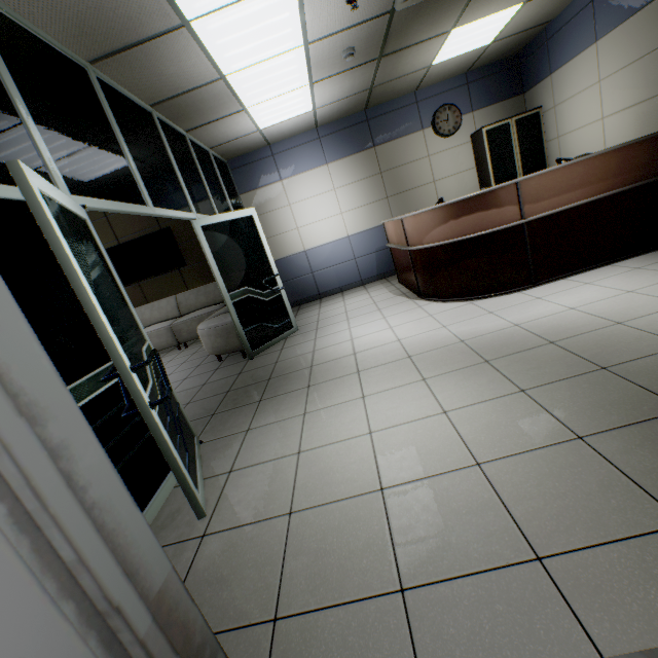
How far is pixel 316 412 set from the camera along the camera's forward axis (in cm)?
265

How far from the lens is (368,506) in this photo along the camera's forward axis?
1.62 metres

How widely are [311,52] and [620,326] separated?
4.24 m

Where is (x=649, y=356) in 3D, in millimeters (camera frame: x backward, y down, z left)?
(-2012, 167, -1958)

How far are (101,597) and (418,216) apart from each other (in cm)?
428

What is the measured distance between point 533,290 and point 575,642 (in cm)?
345

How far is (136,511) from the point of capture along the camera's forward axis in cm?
78

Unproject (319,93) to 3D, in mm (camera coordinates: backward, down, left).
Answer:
(-5000, -3586, 148)

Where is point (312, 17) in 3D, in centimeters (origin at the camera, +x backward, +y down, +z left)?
(-325, -308, 17)

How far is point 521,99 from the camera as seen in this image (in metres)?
6.40

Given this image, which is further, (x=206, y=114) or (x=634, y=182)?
(x=206, y=114)

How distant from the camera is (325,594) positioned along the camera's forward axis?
1.29 meters

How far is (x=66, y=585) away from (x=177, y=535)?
150 cm

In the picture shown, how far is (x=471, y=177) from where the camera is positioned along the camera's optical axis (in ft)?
22.3

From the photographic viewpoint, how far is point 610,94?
4676 millimetres

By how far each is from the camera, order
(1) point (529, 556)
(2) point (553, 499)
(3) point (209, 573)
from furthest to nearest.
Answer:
(3) point (209, 573) → (2) point (553, 499) → (1) point (529, 556)

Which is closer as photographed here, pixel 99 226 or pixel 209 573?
pixel 209 573

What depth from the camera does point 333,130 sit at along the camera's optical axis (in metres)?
6.56

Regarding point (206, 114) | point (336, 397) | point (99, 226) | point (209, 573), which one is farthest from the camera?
point (99, 226)

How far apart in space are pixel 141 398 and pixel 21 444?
1236 mm

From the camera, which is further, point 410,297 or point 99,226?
point 99,226

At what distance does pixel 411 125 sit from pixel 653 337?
5997mm

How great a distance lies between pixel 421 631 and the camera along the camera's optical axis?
108 centimetres
